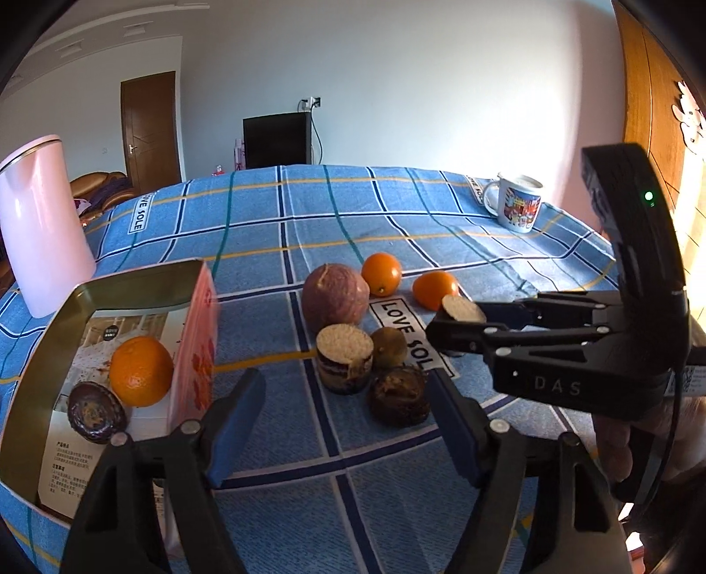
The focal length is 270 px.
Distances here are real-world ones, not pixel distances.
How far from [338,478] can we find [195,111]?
395.9 centimetres

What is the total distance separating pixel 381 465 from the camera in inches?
4.67

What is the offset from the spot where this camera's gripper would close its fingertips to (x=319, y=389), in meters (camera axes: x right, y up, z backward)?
(-0.015, -0.018, -0.027)

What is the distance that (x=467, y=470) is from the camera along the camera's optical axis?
0.211ft

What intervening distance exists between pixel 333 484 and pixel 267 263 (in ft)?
0.709

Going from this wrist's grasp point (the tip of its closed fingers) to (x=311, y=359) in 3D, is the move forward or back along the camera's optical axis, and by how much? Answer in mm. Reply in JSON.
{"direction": "forward", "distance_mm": 46}

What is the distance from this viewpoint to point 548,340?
96mm

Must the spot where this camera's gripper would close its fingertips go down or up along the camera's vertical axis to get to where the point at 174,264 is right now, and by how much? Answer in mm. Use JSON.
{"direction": "up", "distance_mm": 65}

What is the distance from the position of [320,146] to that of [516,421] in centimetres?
179.4

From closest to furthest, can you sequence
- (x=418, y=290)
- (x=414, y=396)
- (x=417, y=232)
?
(x=414, y=396) < (x=418, y=290) < (x=417, y=232)

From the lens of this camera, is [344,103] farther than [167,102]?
No

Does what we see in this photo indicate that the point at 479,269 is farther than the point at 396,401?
Yes

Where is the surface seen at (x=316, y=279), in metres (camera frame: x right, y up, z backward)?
(-0.018, 0.014, -0.170)

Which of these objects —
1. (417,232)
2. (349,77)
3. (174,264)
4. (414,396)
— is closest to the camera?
(414,396)

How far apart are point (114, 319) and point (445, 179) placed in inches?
21.75

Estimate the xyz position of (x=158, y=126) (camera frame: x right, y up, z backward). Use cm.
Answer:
(-276.6, 259.8, -263.5)

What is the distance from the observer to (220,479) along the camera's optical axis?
61 millimetres

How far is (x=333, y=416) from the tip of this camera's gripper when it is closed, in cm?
3.2

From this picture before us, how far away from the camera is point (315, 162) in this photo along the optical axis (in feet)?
5.292

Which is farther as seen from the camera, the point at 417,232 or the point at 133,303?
the point at 417,232

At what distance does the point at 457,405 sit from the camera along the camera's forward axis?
8.3 cm

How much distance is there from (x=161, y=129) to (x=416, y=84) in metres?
3.846

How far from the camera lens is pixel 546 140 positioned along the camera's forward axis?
750 mm

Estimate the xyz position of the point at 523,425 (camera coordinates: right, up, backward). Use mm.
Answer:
(115, -79, -132)

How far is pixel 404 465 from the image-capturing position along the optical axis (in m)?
0.119

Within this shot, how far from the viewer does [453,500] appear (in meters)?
0.100

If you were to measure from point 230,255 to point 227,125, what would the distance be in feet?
9.046
